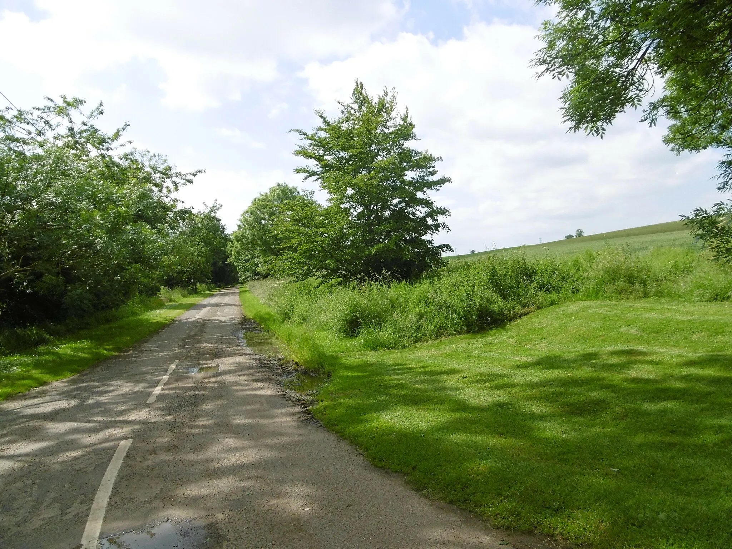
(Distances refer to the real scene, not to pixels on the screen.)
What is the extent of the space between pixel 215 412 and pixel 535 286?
1176 centimetres

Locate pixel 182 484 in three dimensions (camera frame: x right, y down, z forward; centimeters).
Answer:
(-213, 243, 494)

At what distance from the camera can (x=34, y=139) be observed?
1984 centimetres

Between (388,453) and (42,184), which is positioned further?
(42,184)

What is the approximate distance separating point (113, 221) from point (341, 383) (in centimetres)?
1348

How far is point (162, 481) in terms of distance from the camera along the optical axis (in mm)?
5043

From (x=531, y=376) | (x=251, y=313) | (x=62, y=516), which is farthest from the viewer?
(x=251, y=313)

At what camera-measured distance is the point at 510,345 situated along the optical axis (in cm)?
1111

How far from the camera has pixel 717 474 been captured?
157 inches

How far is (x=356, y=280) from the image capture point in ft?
69.9

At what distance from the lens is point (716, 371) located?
6648mm

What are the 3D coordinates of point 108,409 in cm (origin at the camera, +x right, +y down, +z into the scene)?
(-512, 267, 847)

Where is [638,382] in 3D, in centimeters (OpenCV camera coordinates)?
(433, 171, 677)

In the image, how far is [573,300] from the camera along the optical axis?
14094 millimetres

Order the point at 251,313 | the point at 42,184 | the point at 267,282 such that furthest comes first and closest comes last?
the point at 267,282, the point at 251,313, the point at 42,184

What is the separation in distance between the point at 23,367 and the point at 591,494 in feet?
49.0

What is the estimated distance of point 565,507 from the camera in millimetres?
3855

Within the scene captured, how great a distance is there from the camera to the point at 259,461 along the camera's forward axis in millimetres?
5531

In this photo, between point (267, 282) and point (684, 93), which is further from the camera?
point (267, 282)

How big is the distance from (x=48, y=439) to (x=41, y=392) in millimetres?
4521

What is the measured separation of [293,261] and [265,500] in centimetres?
1793

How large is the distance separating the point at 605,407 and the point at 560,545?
3.09m

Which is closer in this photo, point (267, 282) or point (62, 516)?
point (62, 516)
